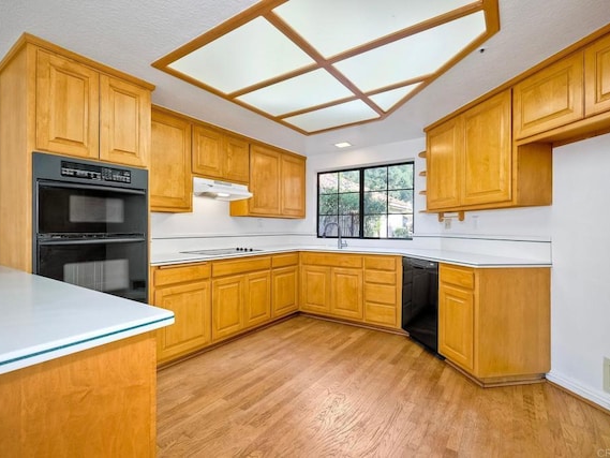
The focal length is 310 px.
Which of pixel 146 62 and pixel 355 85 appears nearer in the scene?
pixel 146 62

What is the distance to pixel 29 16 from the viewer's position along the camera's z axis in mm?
1506

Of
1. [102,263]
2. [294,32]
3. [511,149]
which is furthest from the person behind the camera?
[511,149]

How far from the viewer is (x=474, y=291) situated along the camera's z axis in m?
2.41

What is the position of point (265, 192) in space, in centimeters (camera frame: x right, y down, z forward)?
(-52, -47, 394)

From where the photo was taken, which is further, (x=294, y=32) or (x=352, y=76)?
(x=352, y=76)

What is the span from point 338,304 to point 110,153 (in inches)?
110

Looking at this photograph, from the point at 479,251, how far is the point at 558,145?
110 centimetres

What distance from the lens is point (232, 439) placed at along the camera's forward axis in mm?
1672

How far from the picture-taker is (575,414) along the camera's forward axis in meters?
2.00

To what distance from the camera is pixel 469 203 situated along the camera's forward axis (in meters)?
2.82

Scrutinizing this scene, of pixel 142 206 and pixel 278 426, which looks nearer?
pixel 278 426

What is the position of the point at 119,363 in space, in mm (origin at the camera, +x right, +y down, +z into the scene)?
(-474, 341, 767)

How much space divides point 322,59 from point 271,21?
1.49 ft

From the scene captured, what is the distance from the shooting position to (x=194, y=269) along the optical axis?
2696mm

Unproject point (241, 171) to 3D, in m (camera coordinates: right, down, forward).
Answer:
(-0.75, -0.67, 3.57)

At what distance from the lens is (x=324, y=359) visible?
8.90ft

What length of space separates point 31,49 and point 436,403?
129 inches

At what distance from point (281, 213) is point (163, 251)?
1668 mm

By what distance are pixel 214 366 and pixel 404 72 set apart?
2656 mm

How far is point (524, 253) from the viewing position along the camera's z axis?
2653 millimetres

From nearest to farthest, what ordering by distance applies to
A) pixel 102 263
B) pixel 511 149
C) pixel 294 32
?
1. pixel 294 32
2. pixel 102 263
3. pixel 511 149

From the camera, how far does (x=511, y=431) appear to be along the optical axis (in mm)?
1807
